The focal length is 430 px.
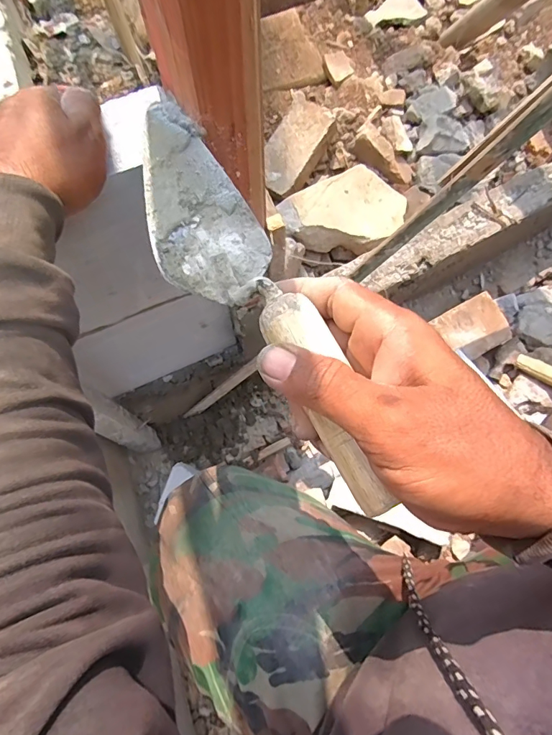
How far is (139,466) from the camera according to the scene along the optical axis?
31.37 inches

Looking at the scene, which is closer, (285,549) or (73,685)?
(73,685)

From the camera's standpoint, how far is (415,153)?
3.326 ft

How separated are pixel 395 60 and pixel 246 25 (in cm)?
104.9

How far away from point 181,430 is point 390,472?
64.4 centimetres

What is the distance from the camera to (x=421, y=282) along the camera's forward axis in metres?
0.82

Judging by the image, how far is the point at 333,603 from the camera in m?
0.40

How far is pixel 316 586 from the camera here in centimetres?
39.6

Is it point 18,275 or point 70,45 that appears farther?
point 70,45

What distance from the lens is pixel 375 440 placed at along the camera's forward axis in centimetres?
17.4

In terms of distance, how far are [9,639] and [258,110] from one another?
35.4 cm

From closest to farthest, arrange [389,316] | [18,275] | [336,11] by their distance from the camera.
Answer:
1. [389,316]
2. [18,275]
3. [336,11]

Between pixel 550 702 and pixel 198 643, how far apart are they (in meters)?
0.29

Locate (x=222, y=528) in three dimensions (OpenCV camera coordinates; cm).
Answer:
(-5.0, 14.9, 40.1)

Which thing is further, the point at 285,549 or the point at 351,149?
the point at 351,149

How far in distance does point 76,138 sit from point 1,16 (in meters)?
1.06

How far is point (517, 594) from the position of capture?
30.9 centimetres

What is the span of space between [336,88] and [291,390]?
1.12 metres

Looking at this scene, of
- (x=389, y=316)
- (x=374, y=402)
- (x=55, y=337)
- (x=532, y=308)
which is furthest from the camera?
(x=532, y=308)

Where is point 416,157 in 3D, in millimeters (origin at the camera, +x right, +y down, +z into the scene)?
(331, -495, 1018)

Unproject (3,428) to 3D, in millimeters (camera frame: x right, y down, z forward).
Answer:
(-143, 32, 228)

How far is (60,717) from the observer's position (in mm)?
185

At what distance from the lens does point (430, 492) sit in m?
0.17
